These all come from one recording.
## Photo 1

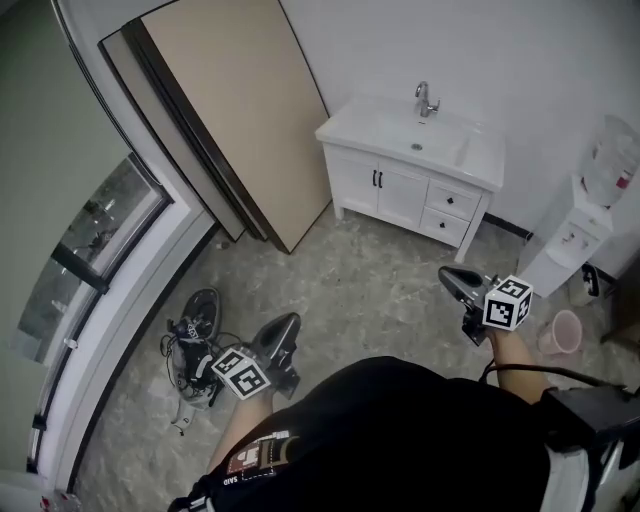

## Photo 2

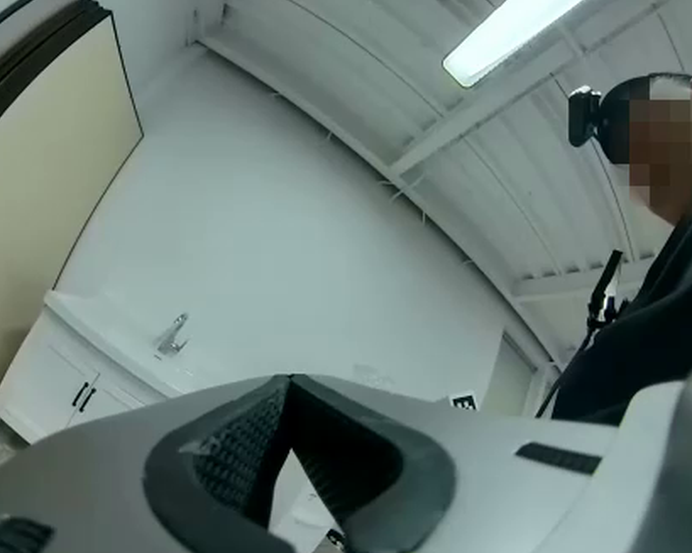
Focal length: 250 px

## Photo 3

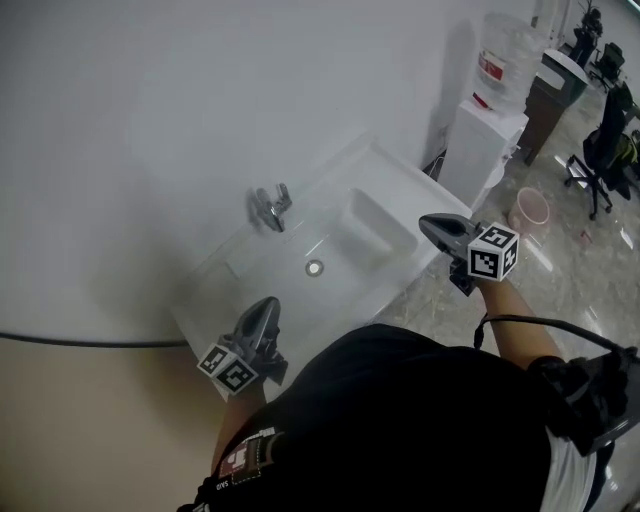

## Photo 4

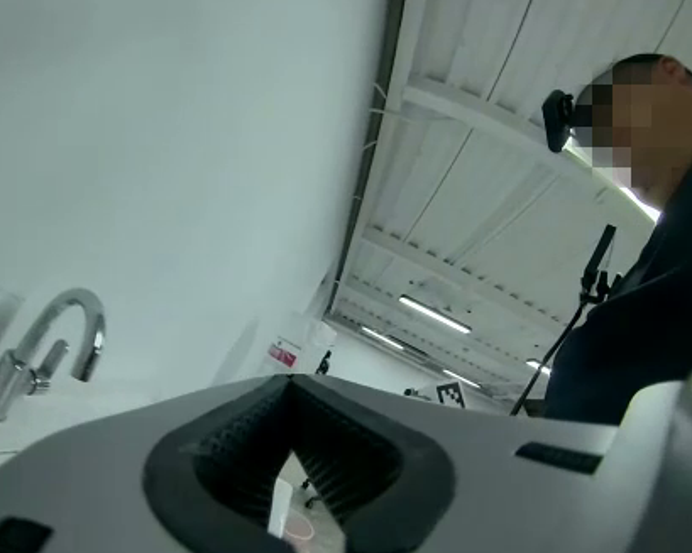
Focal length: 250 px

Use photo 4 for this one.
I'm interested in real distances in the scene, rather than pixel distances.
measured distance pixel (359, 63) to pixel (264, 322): 1.6 m
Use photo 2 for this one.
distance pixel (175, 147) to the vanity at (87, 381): 1.5 m
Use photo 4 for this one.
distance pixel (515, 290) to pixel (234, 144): 3.5 m
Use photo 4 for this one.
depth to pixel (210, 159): 0.5 m
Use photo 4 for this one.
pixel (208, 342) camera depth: 0.9 m
